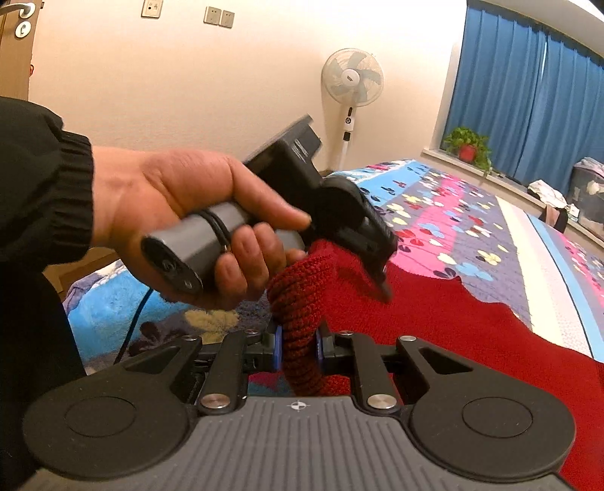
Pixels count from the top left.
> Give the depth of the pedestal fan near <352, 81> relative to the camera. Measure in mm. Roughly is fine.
About 1674 mm
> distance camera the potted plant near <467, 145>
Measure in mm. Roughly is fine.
About 1843 mm
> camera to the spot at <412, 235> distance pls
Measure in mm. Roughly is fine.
About 603 mm
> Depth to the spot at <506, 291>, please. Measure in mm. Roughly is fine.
About 466 mm
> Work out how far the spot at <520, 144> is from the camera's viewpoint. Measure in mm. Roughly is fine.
About 1851 mm
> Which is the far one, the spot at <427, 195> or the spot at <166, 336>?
The spot at <427, 195>
